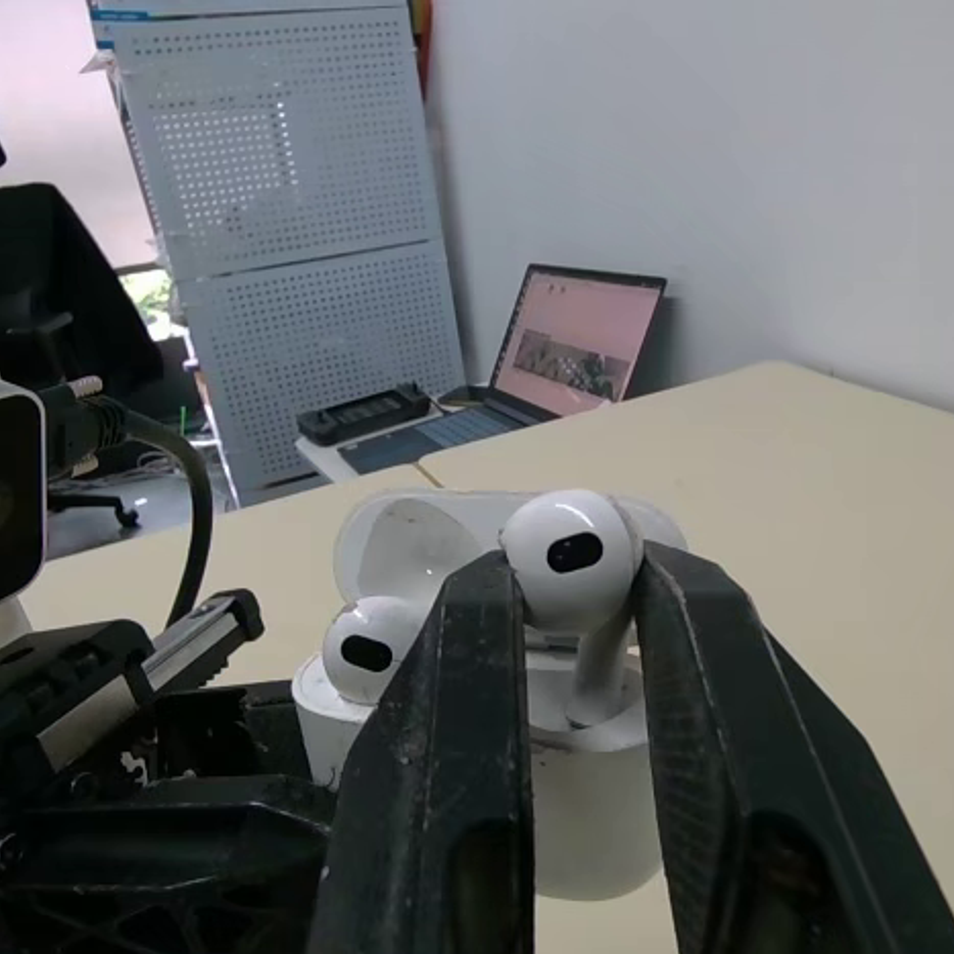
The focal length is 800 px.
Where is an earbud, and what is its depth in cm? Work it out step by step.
Position in the image: (372, 634)
Edge pixels: (337, 691), (395, 597)
Apparent size = sqrt((395 - 337)^2 + (691 - 597)^2) = 110 px
Real size: about 1.5 cm
Distance = focal length * real size / apparent size = 800 * 1.5 / 110 = 10.9 cm
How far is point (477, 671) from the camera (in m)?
0.071
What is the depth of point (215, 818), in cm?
10.4
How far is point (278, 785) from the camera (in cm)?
10.9
